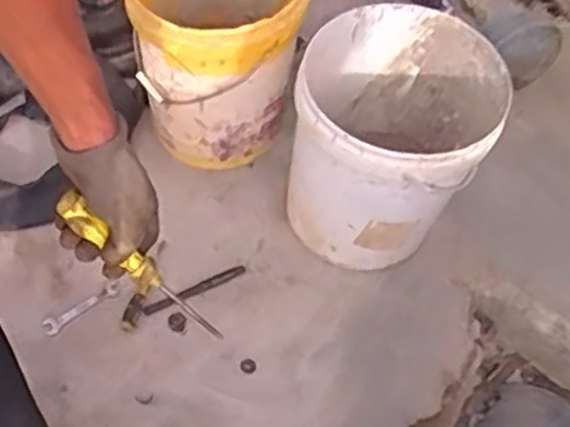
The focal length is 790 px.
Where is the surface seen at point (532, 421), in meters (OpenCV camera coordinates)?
(0.454, 0.387, 1.521)

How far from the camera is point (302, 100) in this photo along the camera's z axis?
47.75 inches

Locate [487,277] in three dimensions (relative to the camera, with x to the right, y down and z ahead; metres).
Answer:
(0.373, 0.122, 1.542)

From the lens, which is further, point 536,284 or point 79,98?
point 536,284

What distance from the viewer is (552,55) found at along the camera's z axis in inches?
62.22

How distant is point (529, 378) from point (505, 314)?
13.8cm

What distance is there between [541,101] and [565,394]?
0.552 metres

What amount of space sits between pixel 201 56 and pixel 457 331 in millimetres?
671

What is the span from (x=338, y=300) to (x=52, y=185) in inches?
22.23

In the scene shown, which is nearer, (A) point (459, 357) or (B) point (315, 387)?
(B) point (315, 387)

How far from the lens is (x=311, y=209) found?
1.413 metres

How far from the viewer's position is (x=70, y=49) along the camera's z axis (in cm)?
55.9

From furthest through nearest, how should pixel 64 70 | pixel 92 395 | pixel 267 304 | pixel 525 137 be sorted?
pixel 525 137 → pixel 267 304 → pixel 92 395 → pixel 64 70

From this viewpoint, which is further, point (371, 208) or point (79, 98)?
point (371, 208)

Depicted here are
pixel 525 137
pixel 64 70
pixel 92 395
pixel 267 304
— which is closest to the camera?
pixel 64 70

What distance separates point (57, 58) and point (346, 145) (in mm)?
671

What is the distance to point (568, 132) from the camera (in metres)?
1.604

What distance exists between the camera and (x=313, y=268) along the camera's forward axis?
1.431m

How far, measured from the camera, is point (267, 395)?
1.303 meters

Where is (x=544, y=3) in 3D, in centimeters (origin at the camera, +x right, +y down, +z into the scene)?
(45.7, -37.2, 154.3)

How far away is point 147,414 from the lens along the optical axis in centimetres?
126.0

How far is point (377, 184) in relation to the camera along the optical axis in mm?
1219

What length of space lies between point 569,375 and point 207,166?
30.41 inches
